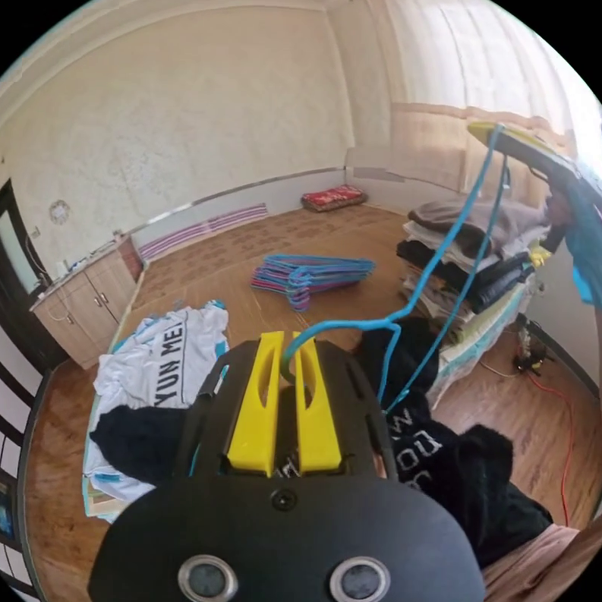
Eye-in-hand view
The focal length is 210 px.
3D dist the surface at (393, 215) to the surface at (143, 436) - 194 centimetres
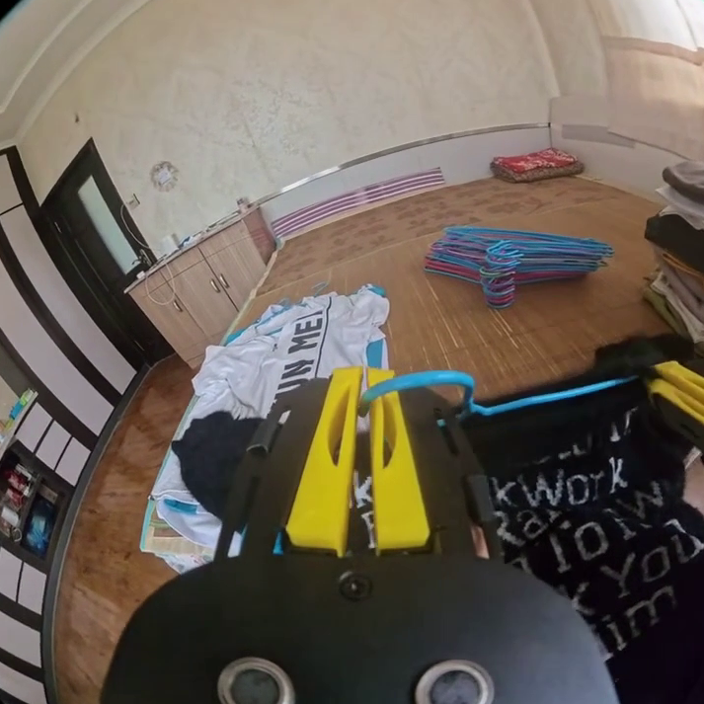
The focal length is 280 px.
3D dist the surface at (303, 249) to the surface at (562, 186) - 156 centimetres
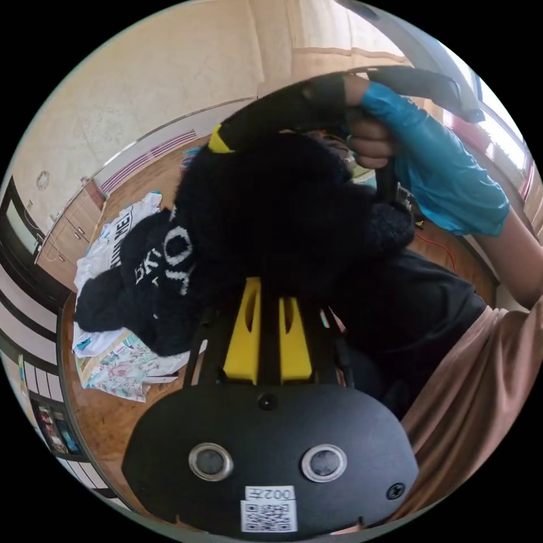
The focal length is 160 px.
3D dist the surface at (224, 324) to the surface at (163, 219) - 44 centimetres
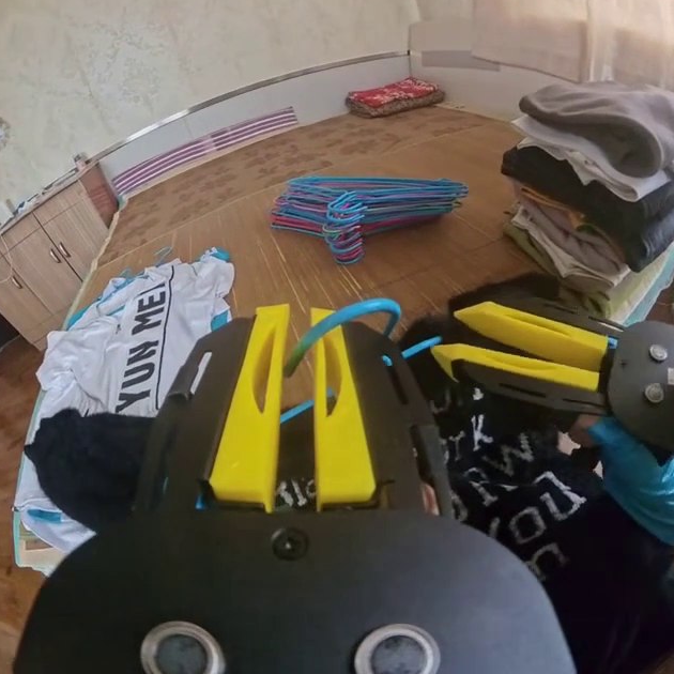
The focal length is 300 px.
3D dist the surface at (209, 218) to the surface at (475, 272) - 88 centimetres
